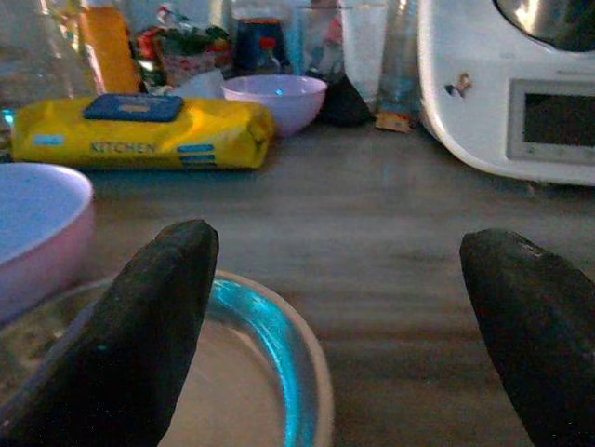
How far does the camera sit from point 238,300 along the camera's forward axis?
0.188 meters

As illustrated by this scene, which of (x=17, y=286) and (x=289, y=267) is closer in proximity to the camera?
(x=17, y=286)

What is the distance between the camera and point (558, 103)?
350 millimetres

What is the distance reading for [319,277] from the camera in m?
0.245

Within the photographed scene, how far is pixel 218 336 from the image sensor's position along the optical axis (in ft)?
0.601

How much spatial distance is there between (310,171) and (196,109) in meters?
0.131

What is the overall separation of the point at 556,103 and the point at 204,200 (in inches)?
13.33

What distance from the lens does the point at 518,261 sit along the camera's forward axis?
7.9cm

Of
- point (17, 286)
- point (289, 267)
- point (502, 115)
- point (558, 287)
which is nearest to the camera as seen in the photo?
point (558, 287)

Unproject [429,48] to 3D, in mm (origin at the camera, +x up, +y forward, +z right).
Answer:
(173, 382, 133)

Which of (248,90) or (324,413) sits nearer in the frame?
(324,413)

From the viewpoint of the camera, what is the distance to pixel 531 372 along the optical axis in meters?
0.070

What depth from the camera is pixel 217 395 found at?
166mm

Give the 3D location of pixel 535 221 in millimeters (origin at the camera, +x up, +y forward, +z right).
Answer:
(-2, 313, 198)

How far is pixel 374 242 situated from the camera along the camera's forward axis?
0.282 m

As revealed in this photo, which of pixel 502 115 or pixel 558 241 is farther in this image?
pixel 502 115

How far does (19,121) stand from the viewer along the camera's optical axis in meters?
0.351

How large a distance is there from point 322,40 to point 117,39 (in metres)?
0.275

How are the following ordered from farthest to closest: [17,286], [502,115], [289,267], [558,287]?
[502,115], [289,267], [17,286], [558,287]

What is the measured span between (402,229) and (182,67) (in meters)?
0.381

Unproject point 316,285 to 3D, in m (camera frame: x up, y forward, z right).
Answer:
(-0.042, 0.238, 0.012)

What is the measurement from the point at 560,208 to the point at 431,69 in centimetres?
17.8

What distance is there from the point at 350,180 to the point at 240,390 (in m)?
0.257
